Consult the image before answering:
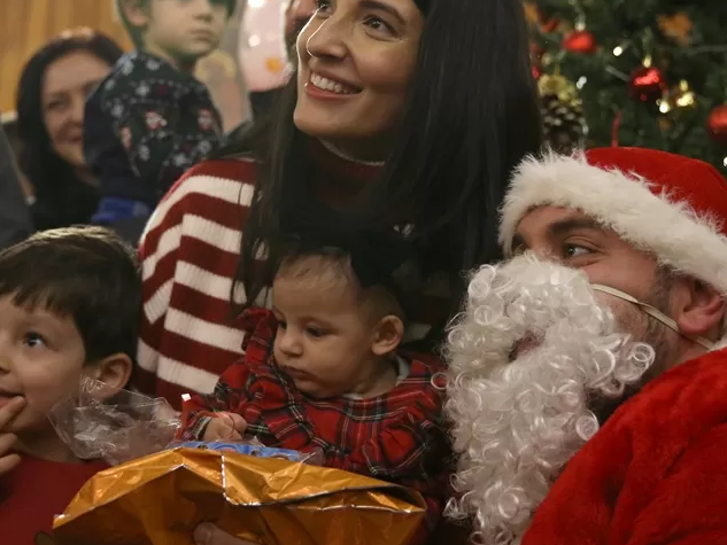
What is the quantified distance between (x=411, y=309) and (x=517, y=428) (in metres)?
0.32

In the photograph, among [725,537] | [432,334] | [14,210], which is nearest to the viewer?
[725,537]

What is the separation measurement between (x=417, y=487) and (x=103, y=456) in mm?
421

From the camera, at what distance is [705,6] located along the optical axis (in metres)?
3.42

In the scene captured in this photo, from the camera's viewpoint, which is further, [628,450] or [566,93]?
[566,93]

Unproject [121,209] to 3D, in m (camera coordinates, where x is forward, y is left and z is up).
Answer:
(3.01, 0.58, 0.15)

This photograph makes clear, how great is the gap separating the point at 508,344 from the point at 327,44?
0.55 metres

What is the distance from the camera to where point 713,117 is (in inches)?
122

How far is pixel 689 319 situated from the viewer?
160 cm

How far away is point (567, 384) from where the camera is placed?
60.5 inches

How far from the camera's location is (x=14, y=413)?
190 centimetres

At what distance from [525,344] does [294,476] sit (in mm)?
388

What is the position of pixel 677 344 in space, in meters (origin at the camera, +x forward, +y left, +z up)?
(1.61, -0.41, -0.09)

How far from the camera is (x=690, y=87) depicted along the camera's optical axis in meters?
3.41

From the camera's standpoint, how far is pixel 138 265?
206 centimetres

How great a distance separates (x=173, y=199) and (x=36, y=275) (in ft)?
0.84

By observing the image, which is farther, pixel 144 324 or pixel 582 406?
pixel 144 324

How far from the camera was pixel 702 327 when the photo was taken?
1.60 metres

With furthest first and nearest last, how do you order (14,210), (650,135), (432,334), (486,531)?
(650,135) > (14,210) > (432,334) > (486,531)

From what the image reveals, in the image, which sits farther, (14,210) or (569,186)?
(14,210)

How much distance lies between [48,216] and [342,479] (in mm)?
2224

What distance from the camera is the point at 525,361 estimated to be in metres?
1.58

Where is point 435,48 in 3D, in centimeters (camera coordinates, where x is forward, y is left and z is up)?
(185, -11, 33)
